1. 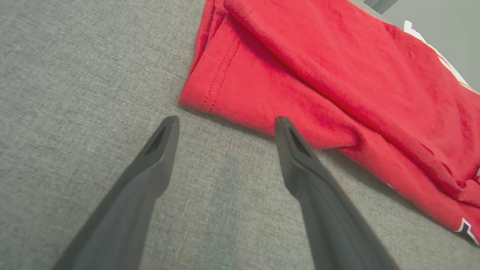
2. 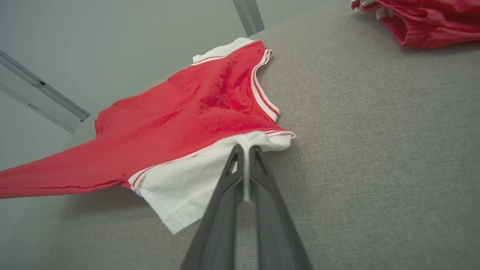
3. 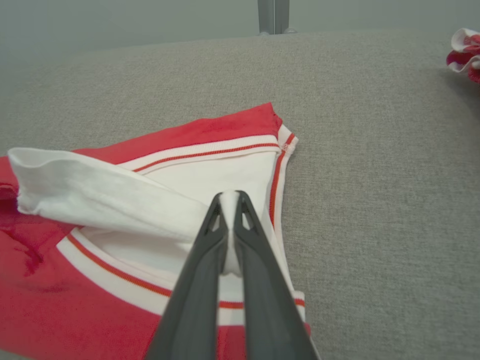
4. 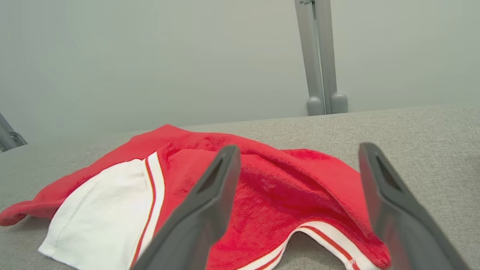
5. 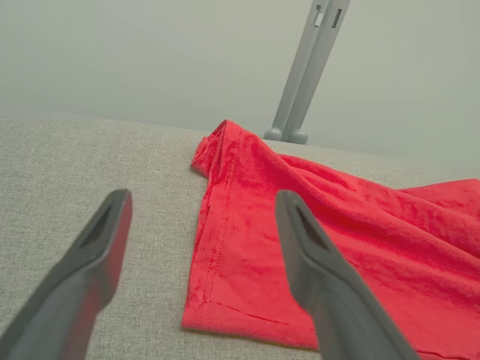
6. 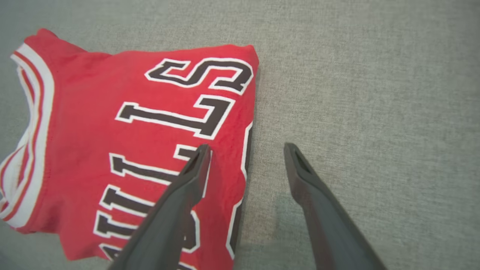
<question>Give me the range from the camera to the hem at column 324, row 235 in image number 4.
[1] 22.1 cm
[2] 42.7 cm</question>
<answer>[1]</answer>
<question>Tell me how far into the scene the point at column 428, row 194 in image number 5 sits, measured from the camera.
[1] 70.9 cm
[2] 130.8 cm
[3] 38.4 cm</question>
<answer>[3]</answer>
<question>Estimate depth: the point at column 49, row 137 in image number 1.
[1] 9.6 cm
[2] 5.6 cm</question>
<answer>[1]</answer>
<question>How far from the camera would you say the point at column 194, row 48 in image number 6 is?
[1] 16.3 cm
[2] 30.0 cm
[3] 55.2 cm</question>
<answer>[1]</answer>
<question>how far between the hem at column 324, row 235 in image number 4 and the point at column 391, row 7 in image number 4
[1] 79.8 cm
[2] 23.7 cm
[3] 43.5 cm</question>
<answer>[3]</answer>
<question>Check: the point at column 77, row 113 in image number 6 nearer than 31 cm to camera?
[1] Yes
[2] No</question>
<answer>[1]</answer>
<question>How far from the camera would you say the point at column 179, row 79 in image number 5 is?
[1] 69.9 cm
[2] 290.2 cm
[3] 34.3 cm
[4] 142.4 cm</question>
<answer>[1]</answer>
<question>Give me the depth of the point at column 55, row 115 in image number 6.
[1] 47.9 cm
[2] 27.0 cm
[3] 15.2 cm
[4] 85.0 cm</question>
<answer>[3]</answer>
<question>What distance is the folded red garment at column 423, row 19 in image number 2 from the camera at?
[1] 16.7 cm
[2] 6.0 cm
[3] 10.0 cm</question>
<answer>[1]</answer>
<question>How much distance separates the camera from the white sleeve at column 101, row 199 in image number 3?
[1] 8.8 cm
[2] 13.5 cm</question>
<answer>[2]</answer>
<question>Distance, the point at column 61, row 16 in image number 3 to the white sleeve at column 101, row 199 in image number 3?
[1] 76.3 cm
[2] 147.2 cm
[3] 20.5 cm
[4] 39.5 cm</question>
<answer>[1]</answer>
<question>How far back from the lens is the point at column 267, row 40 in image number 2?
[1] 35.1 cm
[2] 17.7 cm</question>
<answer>[1]</answer>
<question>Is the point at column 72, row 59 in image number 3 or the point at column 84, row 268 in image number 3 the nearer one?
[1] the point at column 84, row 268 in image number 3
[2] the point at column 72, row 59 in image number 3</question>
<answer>[1]</answer>
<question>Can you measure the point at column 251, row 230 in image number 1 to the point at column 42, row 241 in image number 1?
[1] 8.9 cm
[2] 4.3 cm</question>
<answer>[1]</answer>
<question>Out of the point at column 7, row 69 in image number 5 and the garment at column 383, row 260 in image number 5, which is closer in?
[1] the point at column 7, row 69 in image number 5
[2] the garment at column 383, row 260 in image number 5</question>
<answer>[2]</answer>
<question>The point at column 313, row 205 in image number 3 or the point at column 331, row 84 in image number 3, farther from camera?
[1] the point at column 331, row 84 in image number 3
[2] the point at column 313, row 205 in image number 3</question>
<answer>[1]</answer>
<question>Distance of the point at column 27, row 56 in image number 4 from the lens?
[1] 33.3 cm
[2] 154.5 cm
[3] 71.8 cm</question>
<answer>[3]</answer>
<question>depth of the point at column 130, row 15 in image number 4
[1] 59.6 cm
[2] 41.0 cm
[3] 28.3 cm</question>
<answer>[1]</answer>
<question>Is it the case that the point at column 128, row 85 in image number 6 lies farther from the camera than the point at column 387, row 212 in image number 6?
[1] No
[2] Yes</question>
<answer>[2]</answer>
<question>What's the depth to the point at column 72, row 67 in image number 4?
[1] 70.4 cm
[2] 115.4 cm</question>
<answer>[1]</answer>
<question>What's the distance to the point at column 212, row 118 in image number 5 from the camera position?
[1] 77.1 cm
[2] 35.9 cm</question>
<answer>[1]</answer>
